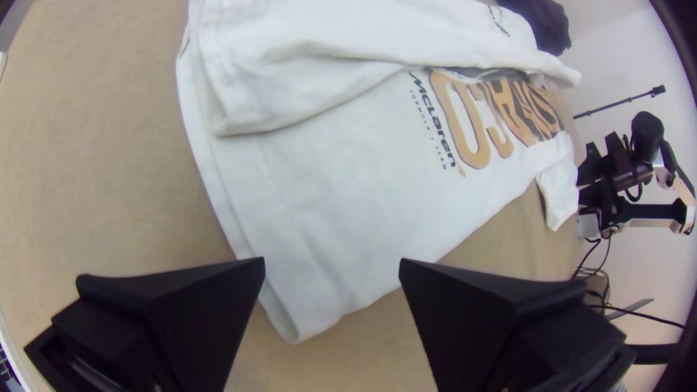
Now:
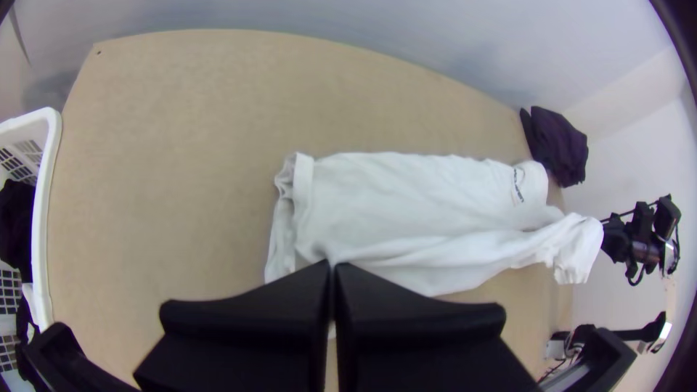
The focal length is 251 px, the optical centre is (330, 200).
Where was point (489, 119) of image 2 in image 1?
out of view
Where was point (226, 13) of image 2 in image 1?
out of view
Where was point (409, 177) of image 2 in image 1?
out of view
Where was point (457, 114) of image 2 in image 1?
out of view
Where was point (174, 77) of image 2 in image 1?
out of view
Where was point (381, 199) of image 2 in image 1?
out of view
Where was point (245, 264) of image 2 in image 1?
[150, 66]
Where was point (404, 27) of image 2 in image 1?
out of view
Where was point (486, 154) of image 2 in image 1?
out of view
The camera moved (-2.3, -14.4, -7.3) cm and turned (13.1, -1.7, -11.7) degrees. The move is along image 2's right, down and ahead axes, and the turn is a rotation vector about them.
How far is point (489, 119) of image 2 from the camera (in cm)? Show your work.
In image 1: out of view, so can't triangulate
Estimated depth ≈ 45.3 cm
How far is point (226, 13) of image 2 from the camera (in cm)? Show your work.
In image 1: out of view, so can't triangulate
Estimated depth ≈ 34.6 cm
